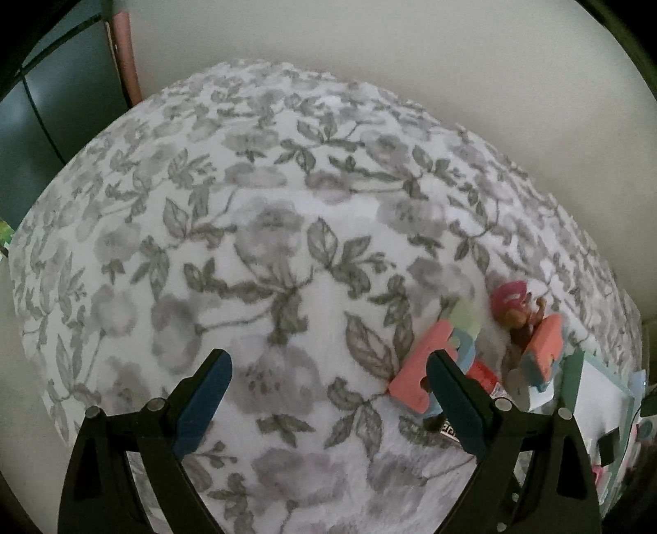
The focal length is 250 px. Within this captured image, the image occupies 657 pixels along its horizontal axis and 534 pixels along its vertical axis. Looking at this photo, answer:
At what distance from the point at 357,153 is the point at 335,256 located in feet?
0.479

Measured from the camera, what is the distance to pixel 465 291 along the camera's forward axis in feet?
0.672

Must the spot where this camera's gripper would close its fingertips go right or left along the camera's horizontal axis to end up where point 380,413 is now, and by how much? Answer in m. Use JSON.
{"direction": "right", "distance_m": 0.038}

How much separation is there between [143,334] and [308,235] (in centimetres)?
16.3

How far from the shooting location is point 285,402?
0.516 feet

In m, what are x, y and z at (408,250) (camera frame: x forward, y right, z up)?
(0.215, 0.072, 0.028)

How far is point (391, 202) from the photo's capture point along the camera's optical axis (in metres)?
0.222

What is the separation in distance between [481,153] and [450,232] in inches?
8.29

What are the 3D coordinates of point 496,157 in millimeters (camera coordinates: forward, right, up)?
(312, 280, 208)

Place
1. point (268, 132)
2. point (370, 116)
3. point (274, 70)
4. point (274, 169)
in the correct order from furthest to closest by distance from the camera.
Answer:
1. point (274, 70)
2. point (370, 116)
3. point (268, 132)
4. point (274, 169)

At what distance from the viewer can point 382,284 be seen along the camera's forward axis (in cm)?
19.9

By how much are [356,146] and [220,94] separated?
0.917ft

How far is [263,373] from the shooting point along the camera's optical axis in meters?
0.164

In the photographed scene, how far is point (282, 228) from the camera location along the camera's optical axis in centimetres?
21.0

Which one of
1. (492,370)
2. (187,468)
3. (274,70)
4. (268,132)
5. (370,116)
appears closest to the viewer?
(187,468)

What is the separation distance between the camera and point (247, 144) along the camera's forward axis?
10.17 inches

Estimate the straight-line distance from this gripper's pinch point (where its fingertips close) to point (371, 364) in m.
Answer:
0.059

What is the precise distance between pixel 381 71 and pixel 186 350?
0.539 meters

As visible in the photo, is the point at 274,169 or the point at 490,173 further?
the point at 490,173

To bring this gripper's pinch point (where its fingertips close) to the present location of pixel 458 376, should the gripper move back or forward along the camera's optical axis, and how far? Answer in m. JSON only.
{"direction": "back", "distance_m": 0.048}

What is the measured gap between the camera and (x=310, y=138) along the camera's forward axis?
0.271 metres

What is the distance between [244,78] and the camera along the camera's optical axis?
353 mm

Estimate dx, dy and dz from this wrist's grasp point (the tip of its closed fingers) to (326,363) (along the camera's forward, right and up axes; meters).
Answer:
(0.041, -0.001, -0.022)

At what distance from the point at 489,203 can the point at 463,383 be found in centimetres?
27.1

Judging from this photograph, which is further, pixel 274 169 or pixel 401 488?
pixel 274 169

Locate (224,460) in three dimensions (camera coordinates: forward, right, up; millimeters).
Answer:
(134, -72, -125)
